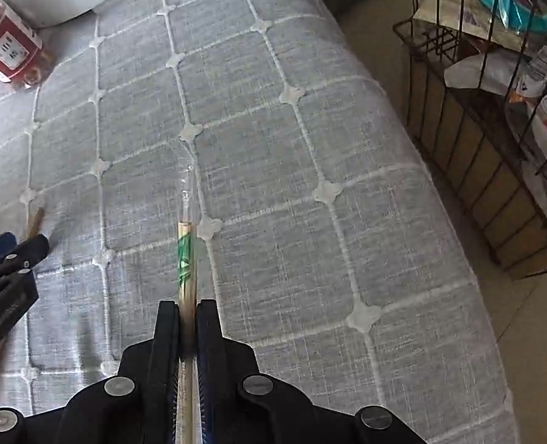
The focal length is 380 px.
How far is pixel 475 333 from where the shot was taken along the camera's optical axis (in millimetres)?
168

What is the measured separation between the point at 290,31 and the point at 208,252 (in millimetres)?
168

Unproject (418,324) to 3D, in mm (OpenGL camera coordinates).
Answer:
(73, -49, -174)

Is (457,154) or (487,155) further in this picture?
(457,154)

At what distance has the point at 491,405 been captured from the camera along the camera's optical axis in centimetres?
15.1

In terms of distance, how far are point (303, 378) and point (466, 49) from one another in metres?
0.314

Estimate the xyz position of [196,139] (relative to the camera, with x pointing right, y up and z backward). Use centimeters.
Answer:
(-4.9, 5.4, -23.9)

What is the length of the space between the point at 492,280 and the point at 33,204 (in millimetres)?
515

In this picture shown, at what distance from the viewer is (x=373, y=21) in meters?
0.606

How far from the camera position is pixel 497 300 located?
1.397 ft

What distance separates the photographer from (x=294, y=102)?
9.14 inches

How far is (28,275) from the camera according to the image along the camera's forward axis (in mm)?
167

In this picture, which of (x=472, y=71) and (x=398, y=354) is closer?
(x=398, y=354)

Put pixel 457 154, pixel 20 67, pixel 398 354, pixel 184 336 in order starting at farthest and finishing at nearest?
pixel 457 154
pixel 20 67
pixel 398 354
pixel 184 336

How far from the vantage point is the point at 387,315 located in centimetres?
17.9

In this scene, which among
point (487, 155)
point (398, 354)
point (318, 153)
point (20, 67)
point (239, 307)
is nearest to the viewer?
point (398, 354)

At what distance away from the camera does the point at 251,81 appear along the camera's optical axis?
0.802 ft

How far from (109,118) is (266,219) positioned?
0.496 feet

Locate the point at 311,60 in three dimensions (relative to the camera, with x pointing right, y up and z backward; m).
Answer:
(0.029, 0.107, -0.240)

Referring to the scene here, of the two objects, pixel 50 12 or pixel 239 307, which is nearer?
pixel 239 307

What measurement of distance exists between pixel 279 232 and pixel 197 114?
0.335 feet

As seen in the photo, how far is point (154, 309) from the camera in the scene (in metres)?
0.206

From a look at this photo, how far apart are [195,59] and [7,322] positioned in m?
0.219
